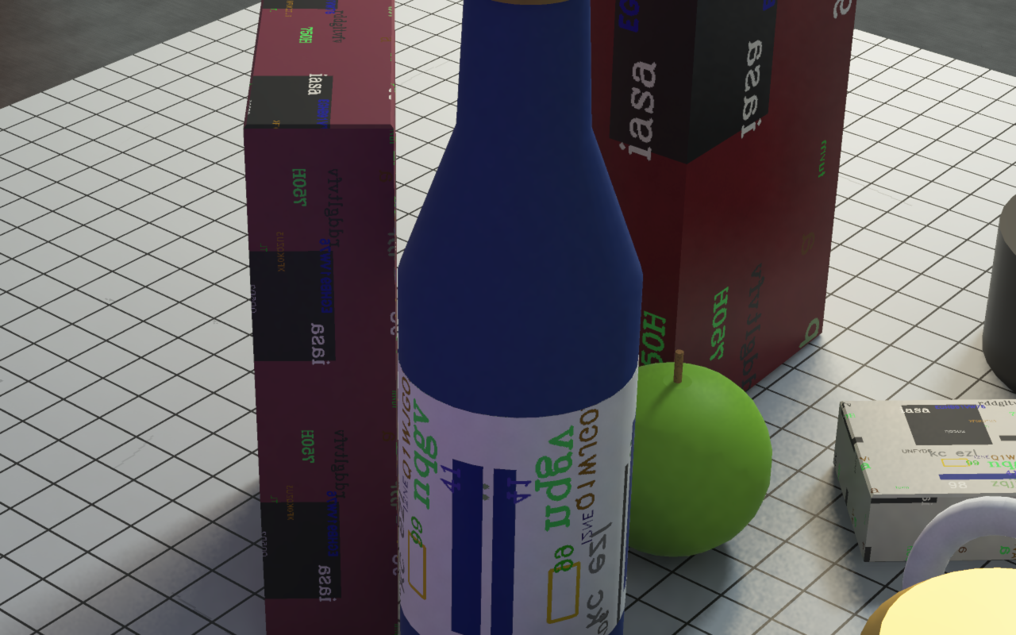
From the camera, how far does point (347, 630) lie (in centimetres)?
63.9

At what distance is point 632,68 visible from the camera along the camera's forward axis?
2.199ft

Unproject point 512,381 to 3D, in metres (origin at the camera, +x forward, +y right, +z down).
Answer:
(0.526, 0.001, 0.015)

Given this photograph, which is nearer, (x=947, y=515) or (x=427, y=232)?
(x=427, y=232)

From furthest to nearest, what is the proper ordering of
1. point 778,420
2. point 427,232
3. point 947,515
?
1. point 778,420
2. point 947,515
3. point 427,232

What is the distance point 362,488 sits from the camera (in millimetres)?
615

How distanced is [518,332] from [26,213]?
0.393 m

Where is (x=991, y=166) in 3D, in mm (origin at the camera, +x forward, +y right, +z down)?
(913, 198, -62)

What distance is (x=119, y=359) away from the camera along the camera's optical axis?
0.770 metres

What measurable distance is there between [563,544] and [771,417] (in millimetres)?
208

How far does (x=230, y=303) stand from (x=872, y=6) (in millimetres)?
2332

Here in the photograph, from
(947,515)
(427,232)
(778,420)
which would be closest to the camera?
(427,232)

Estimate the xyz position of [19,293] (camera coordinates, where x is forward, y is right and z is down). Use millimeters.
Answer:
(808, -177, -9)

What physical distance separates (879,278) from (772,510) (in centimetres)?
16.1

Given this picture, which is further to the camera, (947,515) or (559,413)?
(947,515)

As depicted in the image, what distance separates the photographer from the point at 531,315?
1.701 feet

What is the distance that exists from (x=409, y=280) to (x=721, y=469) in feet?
0.496

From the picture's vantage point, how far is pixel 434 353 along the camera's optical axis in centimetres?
53.1

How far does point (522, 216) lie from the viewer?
0.514 metres

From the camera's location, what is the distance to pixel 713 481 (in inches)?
25.42

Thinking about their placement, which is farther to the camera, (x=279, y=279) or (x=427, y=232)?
(x=279, y=279)

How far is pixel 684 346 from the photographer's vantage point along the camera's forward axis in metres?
0.710

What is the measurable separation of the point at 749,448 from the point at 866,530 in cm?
4.8
